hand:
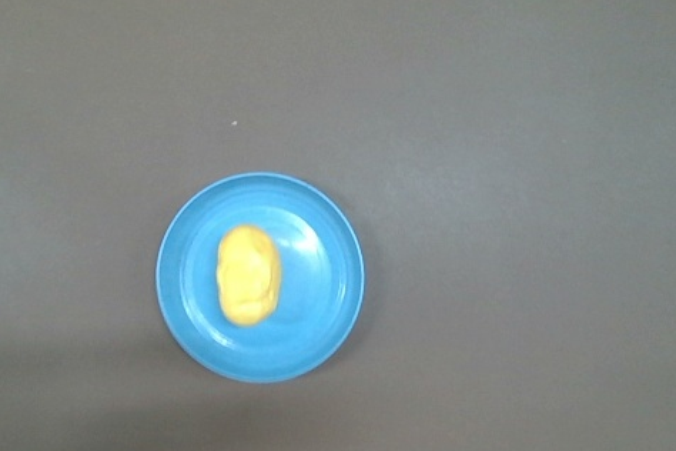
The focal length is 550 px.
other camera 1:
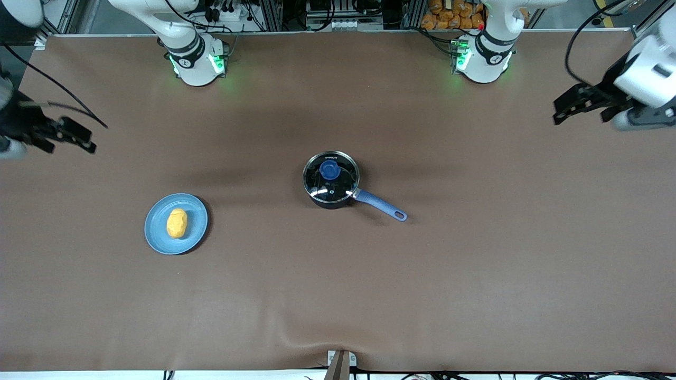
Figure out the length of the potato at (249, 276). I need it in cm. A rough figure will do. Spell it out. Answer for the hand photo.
Nine centimetres
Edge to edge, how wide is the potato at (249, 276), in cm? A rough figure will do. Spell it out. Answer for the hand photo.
Six centimetres
